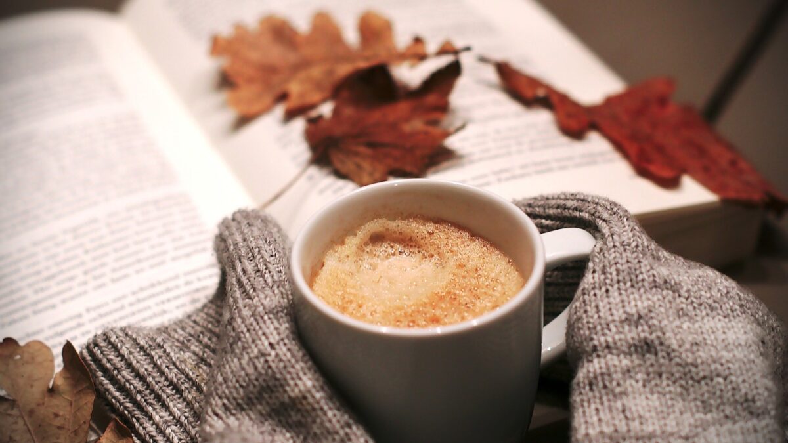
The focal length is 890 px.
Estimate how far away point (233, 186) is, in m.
0.446
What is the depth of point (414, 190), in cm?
30.2
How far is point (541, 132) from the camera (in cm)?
44.6
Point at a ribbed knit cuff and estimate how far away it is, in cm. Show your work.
Position in the image: (157, 373)
Edge pixels: (115, 414), (220, 308)
Span in pixels = sqrt((220 - 115)^2 + (414 - 308)^2) = 149 px
Physical span: about 5.3 cm
Distance = focal length * physical span / span in pixels = 890 * 5.3 / 149 = 31.7 cm
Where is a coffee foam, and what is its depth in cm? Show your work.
Position in the image: (414, 274)
Edge pixels: (314, 273), (521, 275)
Span in pixels = sqrt((521 - 314)^2 + (275 - 273)^2) = 207 px
Physical span: about 6.7 cm
Distance = focal length * physical span / span in pixels = 890 * 6.7 / 207 = 28.8 cm
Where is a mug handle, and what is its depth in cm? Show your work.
Position in the image: (552, 259)
Edge pixels: (547, 363), (570, 228)
Span in pixels = sqrt((570 - 547)^2 + (363 - 228)^2) = 137 px
Physical span: about 4.5 cm
Distance = focal length * physical span / span in pixels = 890 * 4.5 / 137 = 29.2 cm
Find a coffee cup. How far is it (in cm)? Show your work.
Position in the image: (441, 356)
Edge pixels: (304, 226), (533, 394)
Span in pixels = sqrt((533 - 304)^2 + (394 - 226)^2) = 284 px
Physical span: about 8.6 cm
Distance = focal length * physical span / span in pixels = 890 * 8.6 / 284 = 27.0 cm
